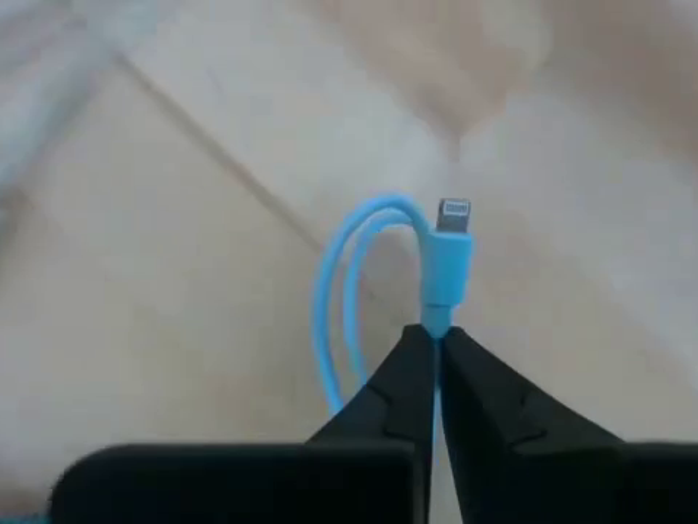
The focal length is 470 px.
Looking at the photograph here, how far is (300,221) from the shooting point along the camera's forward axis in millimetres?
133

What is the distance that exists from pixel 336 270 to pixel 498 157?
5.6cm

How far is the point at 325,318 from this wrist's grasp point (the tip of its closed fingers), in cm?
3.7

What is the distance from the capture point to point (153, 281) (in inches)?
5.30

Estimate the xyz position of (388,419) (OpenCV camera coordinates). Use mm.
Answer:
(6, 21, 64)

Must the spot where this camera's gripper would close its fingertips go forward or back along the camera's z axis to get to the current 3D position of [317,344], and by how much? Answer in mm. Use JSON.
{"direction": "forward", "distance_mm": 25}

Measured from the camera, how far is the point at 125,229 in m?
0.14

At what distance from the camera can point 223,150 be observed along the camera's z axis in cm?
13.4

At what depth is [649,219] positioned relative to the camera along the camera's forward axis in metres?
0.13

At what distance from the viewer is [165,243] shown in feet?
0.44

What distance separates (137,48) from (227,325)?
8.0cm

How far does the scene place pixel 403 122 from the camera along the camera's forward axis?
0.435ft

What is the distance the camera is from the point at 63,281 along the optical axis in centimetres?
13.5

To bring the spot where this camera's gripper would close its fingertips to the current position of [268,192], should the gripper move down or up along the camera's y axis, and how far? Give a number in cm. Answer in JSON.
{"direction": "up", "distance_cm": 3.8}

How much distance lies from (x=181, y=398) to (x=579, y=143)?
0.437 feet

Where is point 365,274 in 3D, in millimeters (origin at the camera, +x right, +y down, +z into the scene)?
(5, 4, 133)

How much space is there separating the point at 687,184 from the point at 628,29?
4.8 cm

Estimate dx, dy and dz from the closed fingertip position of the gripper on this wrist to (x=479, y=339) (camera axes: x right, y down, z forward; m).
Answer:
(0.017, 0.003, 0.024)

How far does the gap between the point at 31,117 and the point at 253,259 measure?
0.07m

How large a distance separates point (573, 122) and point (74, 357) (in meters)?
0.15

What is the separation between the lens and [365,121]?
0.436ft

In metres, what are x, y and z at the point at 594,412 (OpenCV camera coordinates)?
(0.071, 0.044, 0.130)
